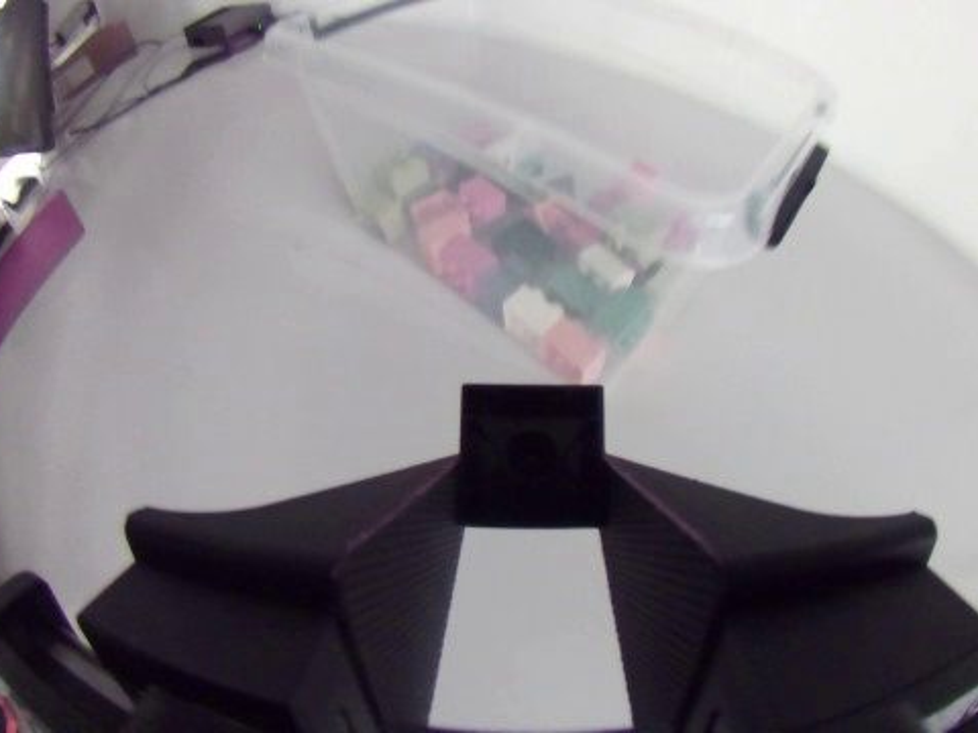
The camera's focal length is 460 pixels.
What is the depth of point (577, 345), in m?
0.256
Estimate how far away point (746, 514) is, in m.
0.052
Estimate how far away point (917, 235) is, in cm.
40.2
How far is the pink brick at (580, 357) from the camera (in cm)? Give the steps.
Actual size ≈ 3.6 cm
Edges: (546, 333), (599, 370)
Size in pixels = √((599 - 546)² + (370 - 333)²) = 65 px
Distance from the camera = focal length × actual size / size in pixels = 460 × 3.6 / 65 = 25.5 cm
